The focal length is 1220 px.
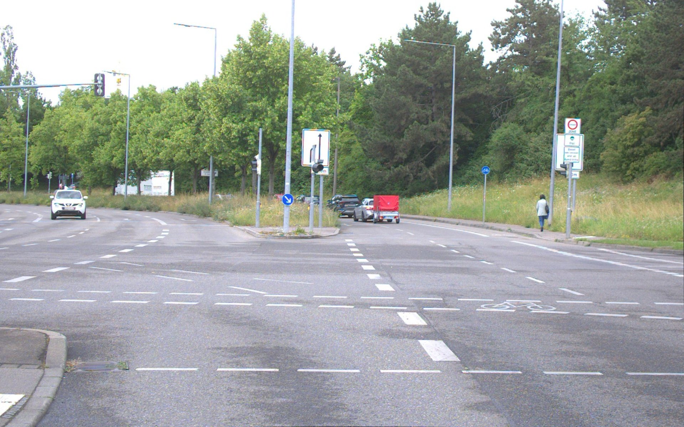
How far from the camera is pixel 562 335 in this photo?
43.7 ft

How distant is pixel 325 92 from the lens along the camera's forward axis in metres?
62.5

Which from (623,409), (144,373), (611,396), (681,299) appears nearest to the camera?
(623,409)

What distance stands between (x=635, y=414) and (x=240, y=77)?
187 ft

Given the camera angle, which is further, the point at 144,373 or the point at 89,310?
the point at 89,310

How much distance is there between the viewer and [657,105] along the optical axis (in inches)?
2840

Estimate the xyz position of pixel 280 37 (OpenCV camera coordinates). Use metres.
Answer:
(-3.06, -8.90, 63.53)

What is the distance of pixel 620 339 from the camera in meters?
12.9

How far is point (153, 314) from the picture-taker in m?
14.7

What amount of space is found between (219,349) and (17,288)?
8.13 metres

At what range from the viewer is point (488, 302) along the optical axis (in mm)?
17387

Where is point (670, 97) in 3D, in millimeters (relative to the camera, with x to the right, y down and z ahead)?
(19463, -6523, 71907)

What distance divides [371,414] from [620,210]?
156ft

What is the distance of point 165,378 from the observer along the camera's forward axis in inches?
390

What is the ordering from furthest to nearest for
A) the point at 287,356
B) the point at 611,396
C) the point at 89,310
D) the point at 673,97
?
1. the point at 673,97
2. the point at 89,310
3. the point at 287,356
4. the point at 611,396

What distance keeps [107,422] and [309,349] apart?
12.8 feet

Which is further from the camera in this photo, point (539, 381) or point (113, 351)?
point (113, 351)

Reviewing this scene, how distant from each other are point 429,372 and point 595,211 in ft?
161

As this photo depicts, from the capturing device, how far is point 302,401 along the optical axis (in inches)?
349

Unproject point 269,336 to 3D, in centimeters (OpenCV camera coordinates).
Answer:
(-72, 131, 1263)

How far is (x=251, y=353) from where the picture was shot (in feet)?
37.3

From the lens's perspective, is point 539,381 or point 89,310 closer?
point 539,381

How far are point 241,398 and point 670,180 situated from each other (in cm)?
6317
